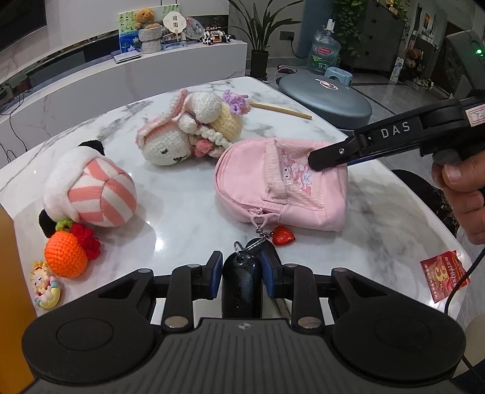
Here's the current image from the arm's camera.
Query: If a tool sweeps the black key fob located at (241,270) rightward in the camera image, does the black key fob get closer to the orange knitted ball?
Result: no
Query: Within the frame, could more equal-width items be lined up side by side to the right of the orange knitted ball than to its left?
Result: yes
